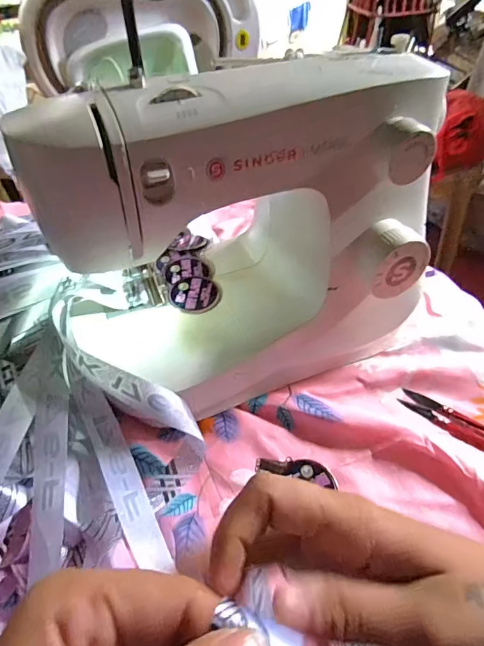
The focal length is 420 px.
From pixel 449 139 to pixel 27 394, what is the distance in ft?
3.732

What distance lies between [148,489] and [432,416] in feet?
0.893

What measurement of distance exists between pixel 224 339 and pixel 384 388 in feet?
0.590

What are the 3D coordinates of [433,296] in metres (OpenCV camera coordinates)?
(0.233, -0.033, 0.527)

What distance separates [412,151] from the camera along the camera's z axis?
1.051ft

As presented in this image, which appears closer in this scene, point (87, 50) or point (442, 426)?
point (442, 426)

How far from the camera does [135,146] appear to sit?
0.857 ft

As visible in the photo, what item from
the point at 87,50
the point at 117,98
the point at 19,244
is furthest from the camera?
the point at 87,50

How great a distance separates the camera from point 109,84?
4.925ft

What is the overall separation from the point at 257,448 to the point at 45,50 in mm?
1581

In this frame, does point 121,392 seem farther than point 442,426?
No

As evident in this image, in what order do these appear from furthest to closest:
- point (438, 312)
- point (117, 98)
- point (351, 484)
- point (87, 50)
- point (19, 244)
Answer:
point (87, 50)
point (438, 312)
point (19, 244)
point (351, 484)
point (117, 98)

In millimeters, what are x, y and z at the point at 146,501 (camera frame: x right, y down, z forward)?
(-75, 138, 337)

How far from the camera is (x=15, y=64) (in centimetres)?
106.0

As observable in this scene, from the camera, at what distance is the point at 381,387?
44.6cm

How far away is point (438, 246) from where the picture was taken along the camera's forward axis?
4.268 feet

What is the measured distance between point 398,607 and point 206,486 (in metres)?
0.234

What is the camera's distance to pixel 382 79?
0.312m

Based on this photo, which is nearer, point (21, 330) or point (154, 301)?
point (21, 330)

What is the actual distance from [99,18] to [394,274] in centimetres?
152.4

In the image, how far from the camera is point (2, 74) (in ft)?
3.376

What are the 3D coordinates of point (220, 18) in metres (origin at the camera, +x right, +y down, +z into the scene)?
(-0.076, -1.097, 1.440)

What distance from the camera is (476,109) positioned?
100.3 cm
